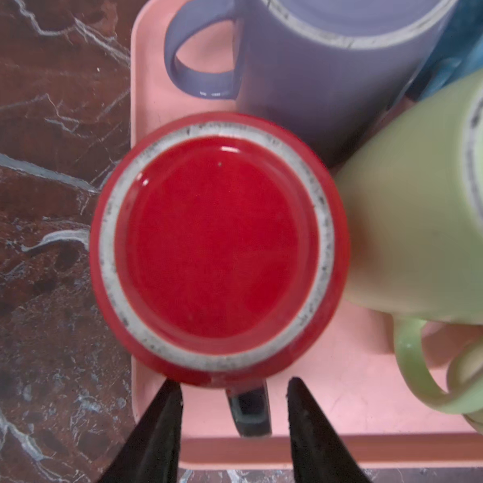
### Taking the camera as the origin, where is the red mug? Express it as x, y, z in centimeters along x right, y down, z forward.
(-0.5, 0.2, 8.3)

